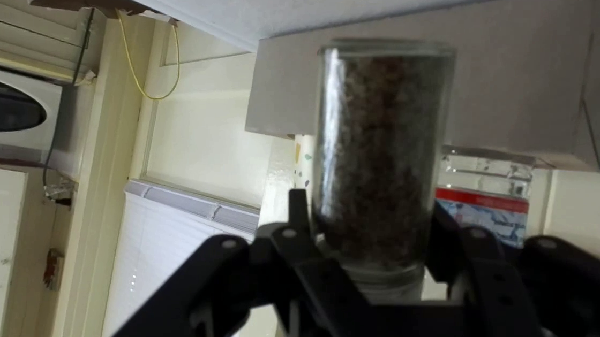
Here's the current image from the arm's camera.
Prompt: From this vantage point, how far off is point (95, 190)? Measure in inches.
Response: 50.6 in

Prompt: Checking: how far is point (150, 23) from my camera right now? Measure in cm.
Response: 132.9 cm

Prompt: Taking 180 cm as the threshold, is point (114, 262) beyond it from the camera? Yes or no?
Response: no

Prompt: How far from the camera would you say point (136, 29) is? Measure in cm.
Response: 131.4 cm

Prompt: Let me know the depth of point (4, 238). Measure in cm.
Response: 125.1 cm

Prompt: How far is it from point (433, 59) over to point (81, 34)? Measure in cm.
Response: 150.1 cm

